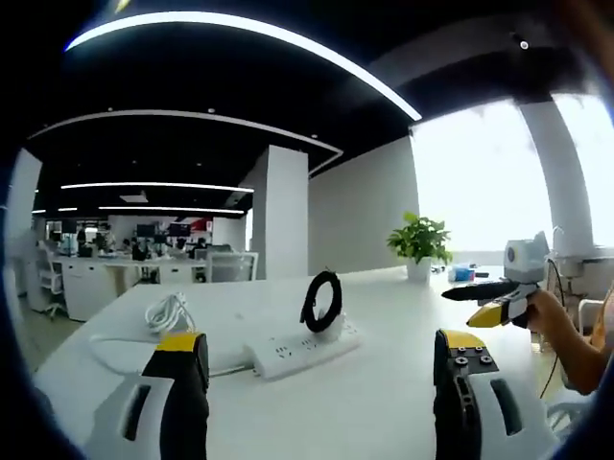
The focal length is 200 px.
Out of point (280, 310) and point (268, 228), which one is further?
point (268, 228)

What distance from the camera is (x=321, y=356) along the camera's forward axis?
0.275 meters

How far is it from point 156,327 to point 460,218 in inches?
102.25

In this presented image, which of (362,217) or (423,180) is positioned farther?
(362,217)

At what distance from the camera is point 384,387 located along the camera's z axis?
0.641 ft

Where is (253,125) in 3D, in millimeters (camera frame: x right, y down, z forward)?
(-888, -1657, 2450)

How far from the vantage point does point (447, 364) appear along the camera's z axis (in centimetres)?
6.0

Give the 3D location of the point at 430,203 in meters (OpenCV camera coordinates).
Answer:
(1.436, -0.479, 2.247)

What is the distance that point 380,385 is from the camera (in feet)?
0.660

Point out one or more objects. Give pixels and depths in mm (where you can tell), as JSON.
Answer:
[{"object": "white power strip", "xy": [305, 347], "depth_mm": 277}, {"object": "potted plant", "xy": [419, 244], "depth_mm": 934}, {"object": "white charger", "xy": [331, 326], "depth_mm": 297}, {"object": "white desk", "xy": [384, 402], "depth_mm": 165}, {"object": "coiled white cable", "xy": [168, 311]}, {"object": "black looped cable", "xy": [321, 299]}]

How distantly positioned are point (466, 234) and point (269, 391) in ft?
7.959

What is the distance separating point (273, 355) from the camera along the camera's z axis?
0.812 ft

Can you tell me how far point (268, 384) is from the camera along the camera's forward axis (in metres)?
0.209

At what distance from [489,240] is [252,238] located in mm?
3382

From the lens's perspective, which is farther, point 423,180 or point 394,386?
point 423,180

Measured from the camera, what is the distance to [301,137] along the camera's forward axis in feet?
9.325

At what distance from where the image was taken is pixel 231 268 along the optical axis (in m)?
1.583

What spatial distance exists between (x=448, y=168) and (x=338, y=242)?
7.101ft
